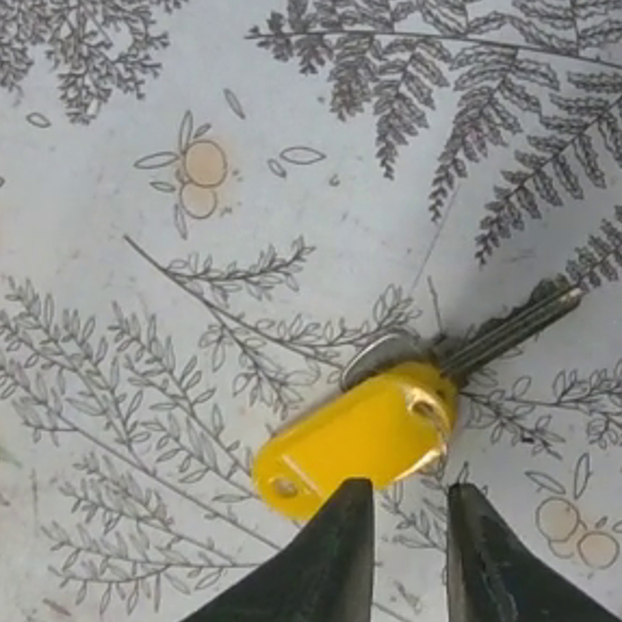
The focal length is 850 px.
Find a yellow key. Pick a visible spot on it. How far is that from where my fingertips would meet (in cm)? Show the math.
Where the fingertips would meet: at (409, 501), depth: about 14.9 cm
Yellow key: at (389, 428), depth: about 17.0 cm
Ahead = object depth - fingertip depth = 17.0 - 14.9 = 2.1 cm
Right of the fingertips: about -0.4 cm
Down from the fingertips: about -1.2 cm
Straight-line distance = sqrt(ahead^2 + right^2 + down^2) = sqrt(2.1^2 + (-0.4)^2 + (-1.2)^2) = 2.5 cm
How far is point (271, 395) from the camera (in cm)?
18.6
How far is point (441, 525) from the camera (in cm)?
18.3
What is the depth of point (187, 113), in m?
0.176
